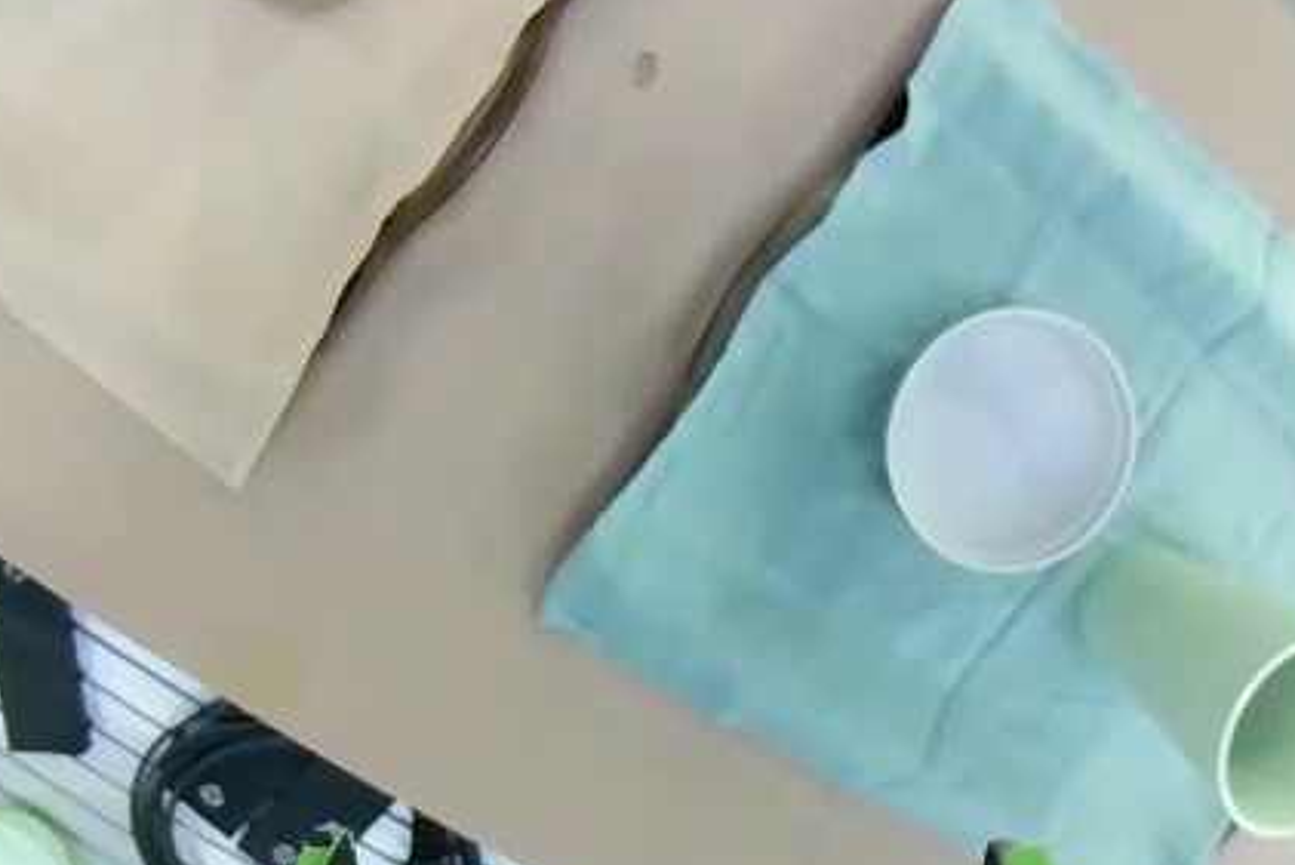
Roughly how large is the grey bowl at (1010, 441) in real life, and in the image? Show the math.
Real size ≈ 11.4 cm
Opposite edges: (1013, 309), (1013, 574)
Apparent size = 574 - 309 = 265 px
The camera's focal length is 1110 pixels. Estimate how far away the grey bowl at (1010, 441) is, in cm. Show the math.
Distance = focal length * real size / apparent size = 1110 * 11.4 / 265 = 47.8 cm
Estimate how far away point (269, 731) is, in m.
0.674
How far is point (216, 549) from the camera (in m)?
0.502
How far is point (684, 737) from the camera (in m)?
0.548
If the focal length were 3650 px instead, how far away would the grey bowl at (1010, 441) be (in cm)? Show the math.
Distance = focal length * real size / apparent size = 3650 * 11.4 / 265 = 157.0 cm
